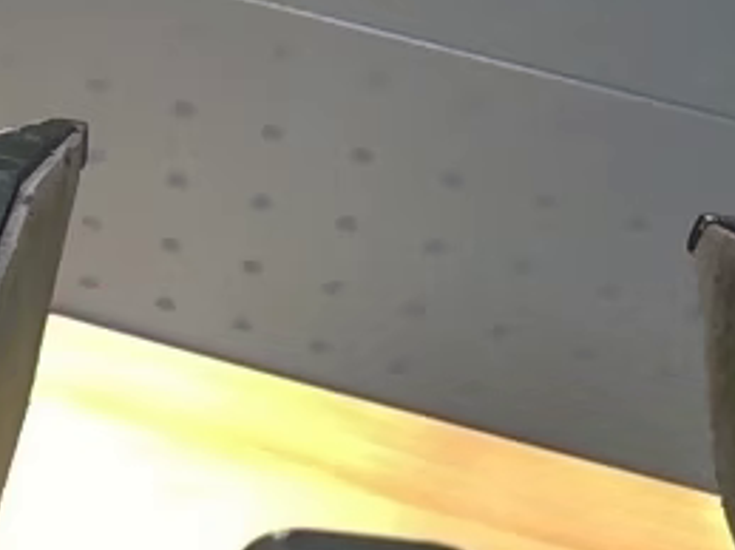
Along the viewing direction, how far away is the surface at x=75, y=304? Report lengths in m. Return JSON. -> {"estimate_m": 0.335}
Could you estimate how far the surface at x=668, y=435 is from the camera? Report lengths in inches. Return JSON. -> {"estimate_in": 12.9}
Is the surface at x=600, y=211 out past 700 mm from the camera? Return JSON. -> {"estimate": false}
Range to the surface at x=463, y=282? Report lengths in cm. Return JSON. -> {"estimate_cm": 30.3}
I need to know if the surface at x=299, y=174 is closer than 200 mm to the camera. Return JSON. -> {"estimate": false}
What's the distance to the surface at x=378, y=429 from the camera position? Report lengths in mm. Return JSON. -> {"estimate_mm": 326}
